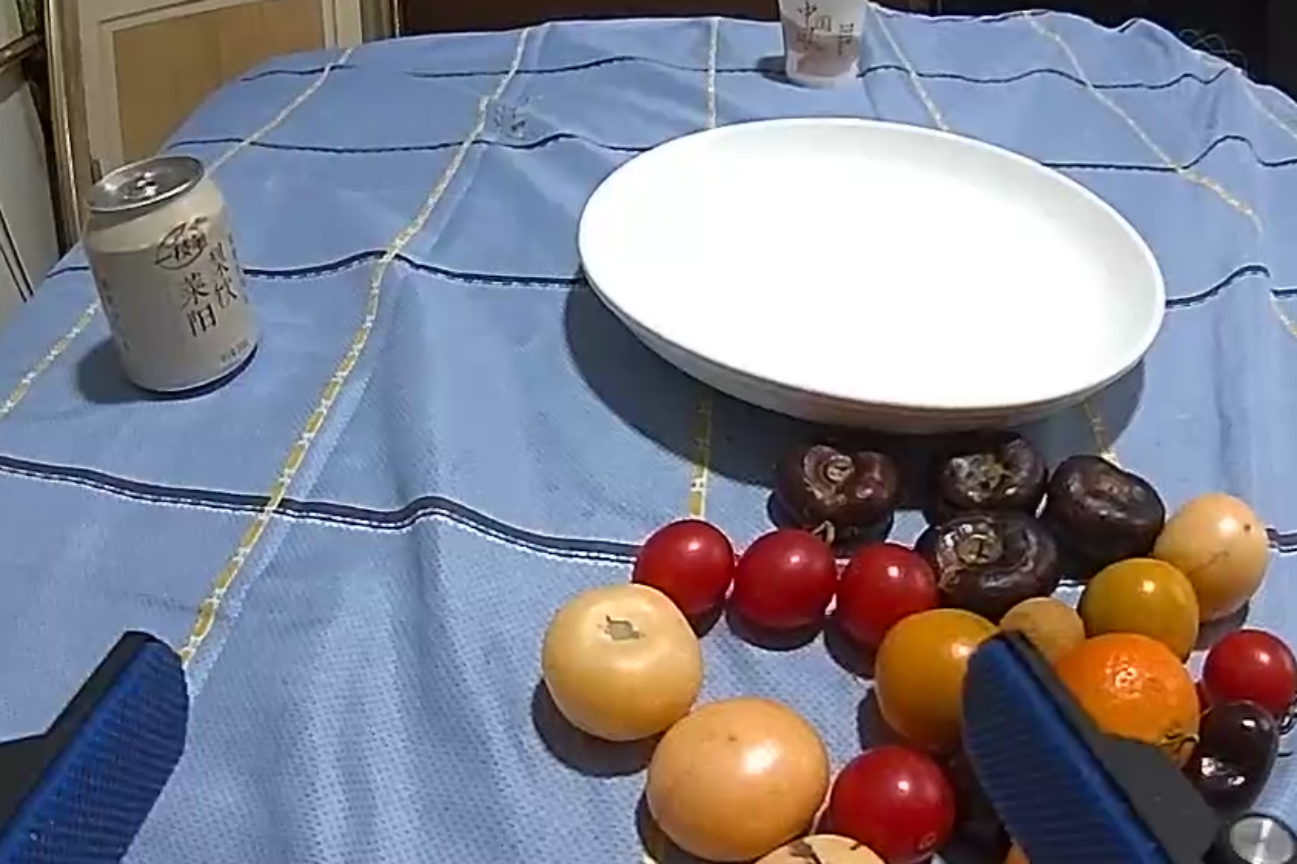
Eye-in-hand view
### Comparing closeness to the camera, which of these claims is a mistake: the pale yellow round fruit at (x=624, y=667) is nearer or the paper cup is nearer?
the paper cup is nearer

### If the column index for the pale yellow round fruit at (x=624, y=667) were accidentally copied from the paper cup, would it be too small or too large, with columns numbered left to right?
too large

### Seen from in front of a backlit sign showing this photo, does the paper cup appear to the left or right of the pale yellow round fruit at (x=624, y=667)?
right

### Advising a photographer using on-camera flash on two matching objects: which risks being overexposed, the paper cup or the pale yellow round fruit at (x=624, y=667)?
the pale yellow round fruit

